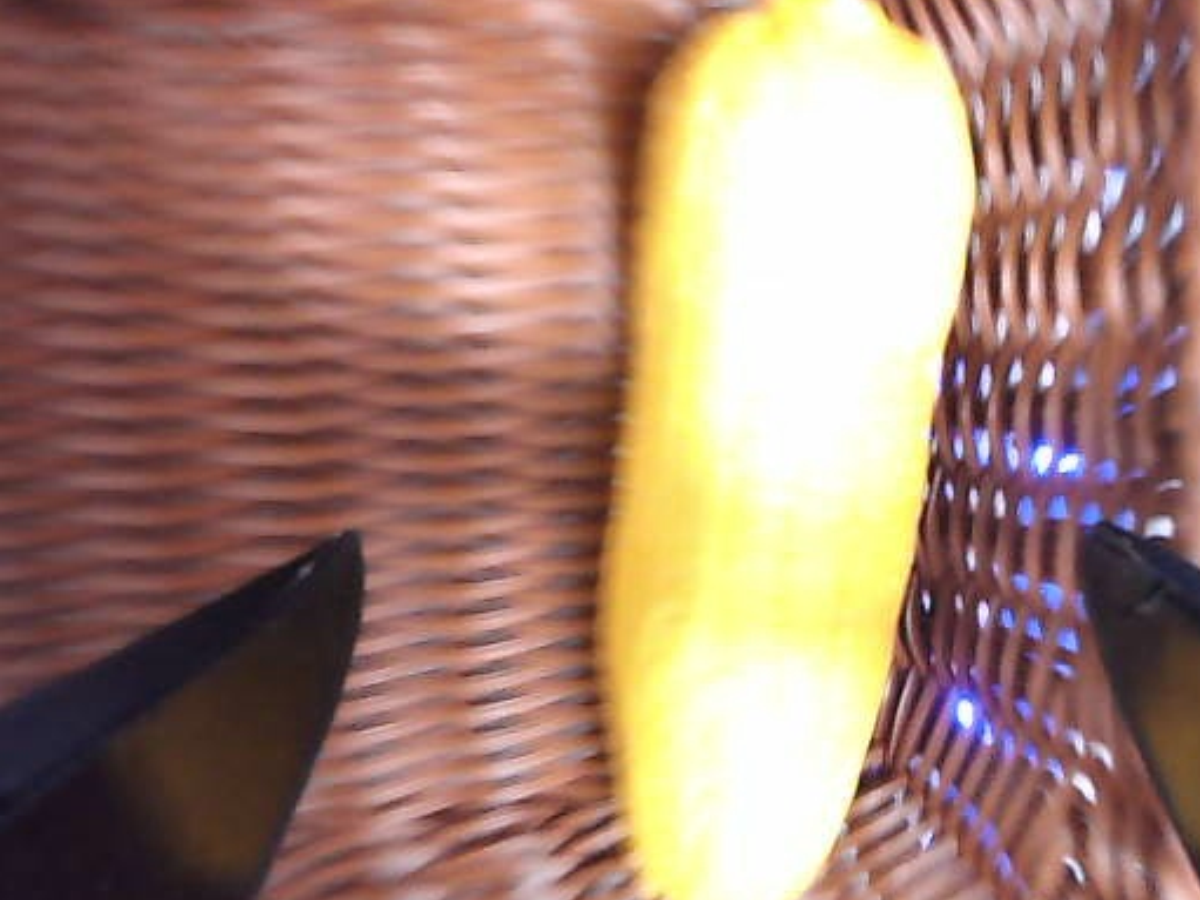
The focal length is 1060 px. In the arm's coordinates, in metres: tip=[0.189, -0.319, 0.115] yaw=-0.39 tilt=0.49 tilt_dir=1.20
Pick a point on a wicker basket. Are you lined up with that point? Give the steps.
Wicker basket: at (315, 50)
Spot straight below the gripper: (731, 542)
Error right in the image: about -0.074 m
Error up in the image: about 0.088 m
Image right, in the arm's axes = (cos(yaw), sin(yaw)) = (cos(-0.39), sin(-0.39)) = (0.925, -0.380)
Image up, in the arm's axes = (-sin(yaw), cos(yaw)) = (0.380, 0.925)
Move = error right * image right + error up * image up = -0.074 * (0.925, -0.380) + 0.088 * (0.380, 0.925) = (-0.035, 0.110) m
Goal = tip + move = (0.189, -0.319) + (-0.035, 0.110) = (0.154, -0.209) m
Distance to move = sqrt((-0.035)^2 + 0.110^2) = 0.115 m
Lined up (within 0.02 m)? 0.115 >= 0.02, so no
